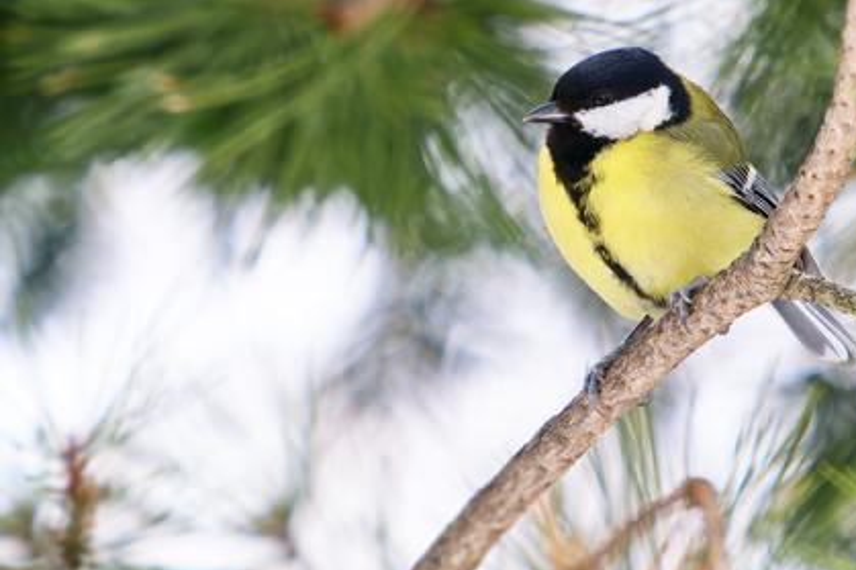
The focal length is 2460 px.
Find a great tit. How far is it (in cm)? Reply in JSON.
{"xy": [656, 188], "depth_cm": 68.6}
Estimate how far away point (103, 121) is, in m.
0.675
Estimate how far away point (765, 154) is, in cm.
71.5
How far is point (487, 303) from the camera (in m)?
0.803
